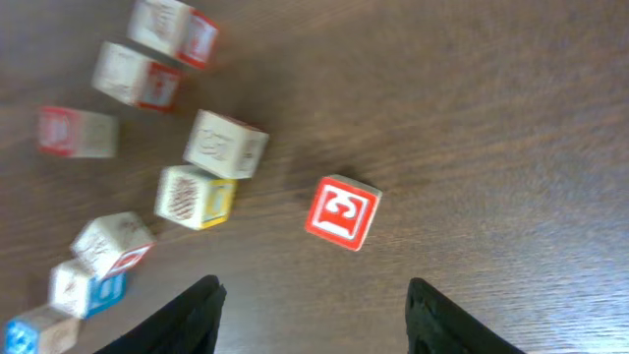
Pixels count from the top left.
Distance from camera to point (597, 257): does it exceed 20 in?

No.

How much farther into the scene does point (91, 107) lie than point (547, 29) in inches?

3.2 in.

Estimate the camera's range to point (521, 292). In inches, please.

6.6 in.

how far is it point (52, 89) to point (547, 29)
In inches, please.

13.4 in.

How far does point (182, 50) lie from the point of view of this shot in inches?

7.5 in.

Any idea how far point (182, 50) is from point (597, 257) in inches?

9.9 in.

